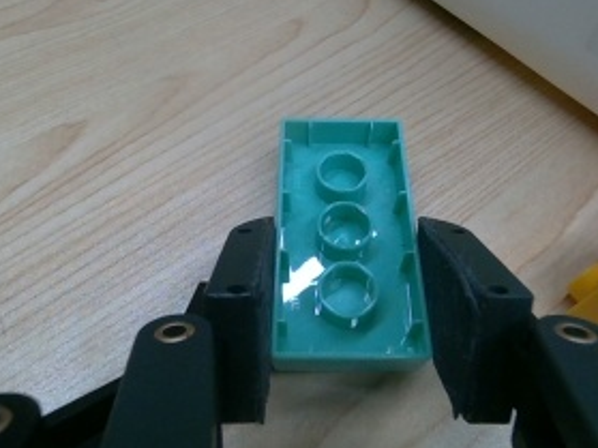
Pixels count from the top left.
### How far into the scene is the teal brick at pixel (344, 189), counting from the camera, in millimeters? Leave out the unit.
98

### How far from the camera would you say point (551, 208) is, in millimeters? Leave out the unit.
129

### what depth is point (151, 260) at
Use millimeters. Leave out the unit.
115

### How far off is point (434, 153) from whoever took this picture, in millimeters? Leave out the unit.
138

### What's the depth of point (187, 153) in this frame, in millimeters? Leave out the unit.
134

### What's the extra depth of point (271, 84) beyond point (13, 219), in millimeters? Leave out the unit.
30

